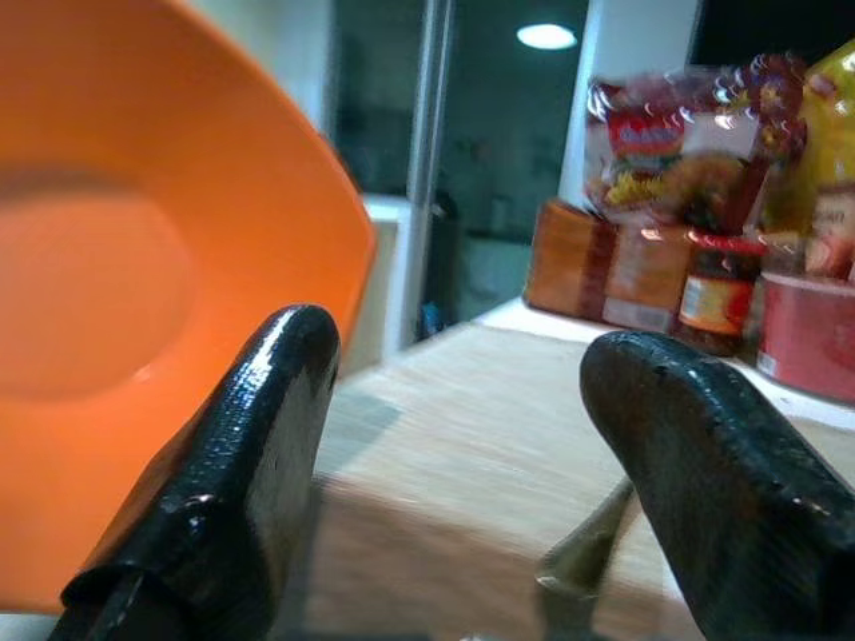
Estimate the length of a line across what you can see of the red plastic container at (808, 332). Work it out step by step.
Actual size ~ 8.5 cm
Edges: (805, 388), (812, 279)
Size in pixels = sqrt((812 - 805)**2 + (388 - 279)**2) = 109 px
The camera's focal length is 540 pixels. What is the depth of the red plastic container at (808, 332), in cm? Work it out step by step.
Depth = focal length * actual size / size in pixels = 540 * 8.5 / 109 = 42.1 cm
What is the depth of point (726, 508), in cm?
6.4
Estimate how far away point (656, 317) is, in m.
0.583
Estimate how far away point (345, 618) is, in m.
0.231
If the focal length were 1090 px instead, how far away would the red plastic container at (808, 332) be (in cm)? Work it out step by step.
Depth = focal length * actual size / size in pixels = 1090 * 8.5 / 109 = 85.0 cm
